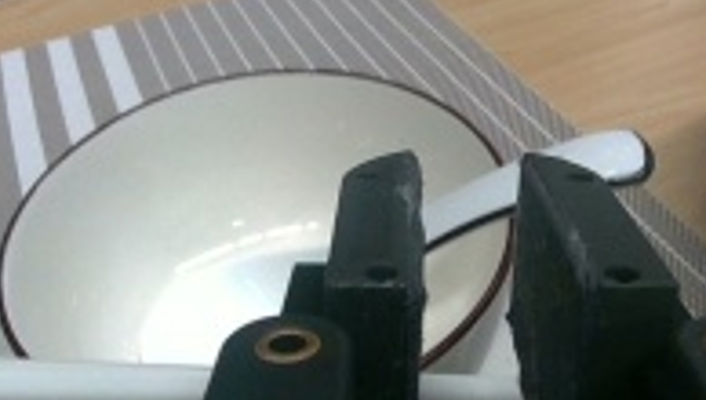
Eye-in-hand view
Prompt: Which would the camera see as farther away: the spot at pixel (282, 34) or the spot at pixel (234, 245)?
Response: spot at pixel (282, 34)

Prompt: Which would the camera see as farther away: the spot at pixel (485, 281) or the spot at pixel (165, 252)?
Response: spot at pixel (165, 252)

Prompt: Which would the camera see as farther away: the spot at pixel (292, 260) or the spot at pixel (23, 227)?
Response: spot at pixel (292, 260)

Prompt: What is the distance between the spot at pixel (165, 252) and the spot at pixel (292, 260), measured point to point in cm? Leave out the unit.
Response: 3.4

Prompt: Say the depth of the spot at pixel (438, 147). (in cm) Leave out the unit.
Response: 20.3

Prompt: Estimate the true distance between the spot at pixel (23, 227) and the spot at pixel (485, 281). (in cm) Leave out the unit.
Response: 10.6

